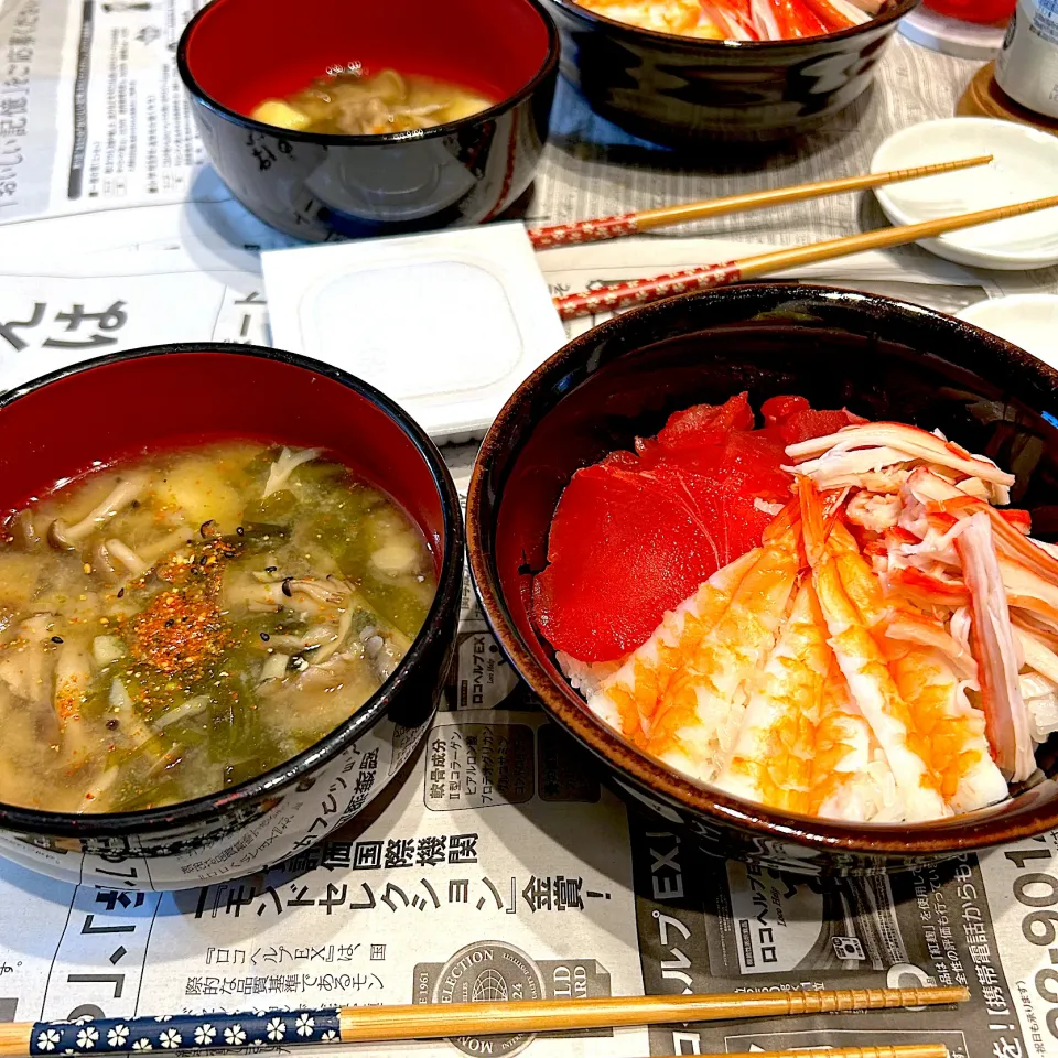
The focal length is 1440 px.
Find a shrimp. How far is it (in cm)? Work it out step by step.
Pixel: (867, 662)
Opposite edges: (801, 477), (930, 818)
Size in pixels = √((930 - 801)² + (818 - 477)²) = 365 px
Physical size ≈ 8.9 cm
Depth = focal length · physical size / size in pixels = 1440 · 8.9 / 365 = 35.1 cm
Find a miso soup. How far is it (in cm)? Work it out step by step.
Pixel: (371, 105)
Opposite edges: (252, 111), (493, 100)
Size in pixels = √((493 - 252)² + (111 - 100)²) = 241 px
Physical size ≈ 9.0 cm
Depth = focal length · physical size / size in pixels = 1440 · 9.0 / 241 = 53.8 cm
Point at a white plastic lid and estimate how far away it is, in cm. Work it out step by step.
Pixel: (420, 317)
Opposite edges: (266, 289), (563, 342)
Size in pixels = √((563 - 266)² + (342 - 289)²) = 302 px
Physical size ≈ 9.7 cm
Depth = focal length · physical size / size in pixels = 1440 · 9.7 / 302 = 46.3 cm
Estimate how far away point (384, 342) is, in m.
0.45
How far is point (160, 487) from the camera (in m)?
0.40
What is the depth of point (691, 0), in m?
0.54
